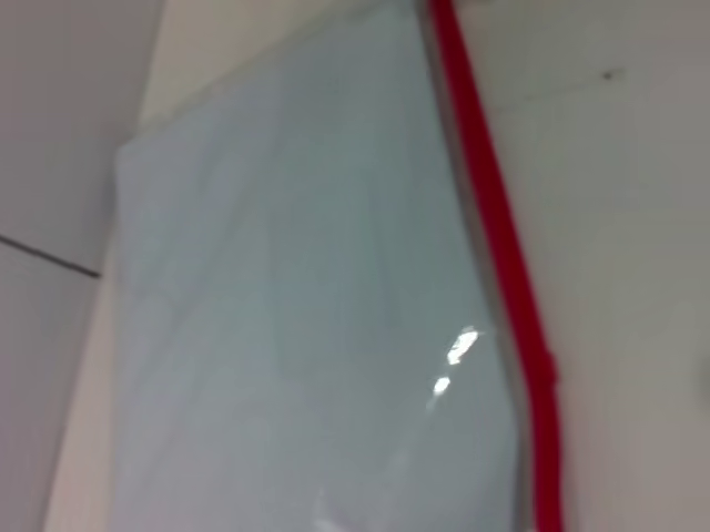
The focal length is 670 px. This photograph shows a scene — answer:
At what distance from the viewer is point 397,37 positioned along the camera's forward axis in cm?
35.2

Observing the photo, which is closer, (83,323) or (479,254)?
(479,254)

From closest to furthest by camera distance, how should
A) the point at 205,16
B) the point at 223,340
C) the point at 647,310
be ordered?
the point at 647,310 → the point at 223,340 → the point at 205,16

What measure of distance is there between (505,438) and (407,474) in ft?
0.14

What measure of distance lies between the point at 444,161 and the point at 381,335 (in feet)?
0.28

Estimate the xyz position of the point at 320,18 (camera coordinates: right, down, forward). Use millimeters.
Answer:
(-16, -144, 391)

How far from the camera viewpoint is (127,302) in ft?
1.34

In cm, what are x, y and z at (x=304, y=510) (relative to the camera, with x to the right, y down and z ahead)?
(-1.9, 10.4, 29.3)

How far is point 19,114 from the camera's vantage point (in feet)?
1.27

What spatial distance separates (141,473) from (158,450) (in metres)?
0.01

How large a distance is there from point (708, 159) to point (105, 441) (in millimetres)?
326

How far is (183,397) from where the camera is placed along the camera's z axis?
0.36 metres

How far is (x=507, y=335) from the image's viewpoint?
26.9 cm

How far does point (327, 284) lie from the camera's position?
0.33m

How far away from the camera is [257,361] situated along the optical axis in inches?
13.25

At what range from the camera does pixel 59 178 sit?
40.7 cm

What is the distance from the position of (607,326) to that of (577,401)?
0.03 meters

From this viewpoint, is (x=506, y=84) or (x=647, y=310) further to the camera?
(x=506, y=84)

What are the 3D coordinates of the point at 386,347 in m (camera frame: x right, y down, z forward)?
(0.017, 0.035, 0.297)

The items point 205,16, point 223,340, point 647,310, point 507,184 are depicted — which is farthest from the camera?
point 205,16

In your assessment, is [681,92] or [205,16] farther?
[205,16]

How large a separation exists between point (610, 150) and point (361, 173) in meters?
0.12

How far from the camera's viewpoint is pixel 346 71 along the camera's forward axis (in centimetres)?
36.6
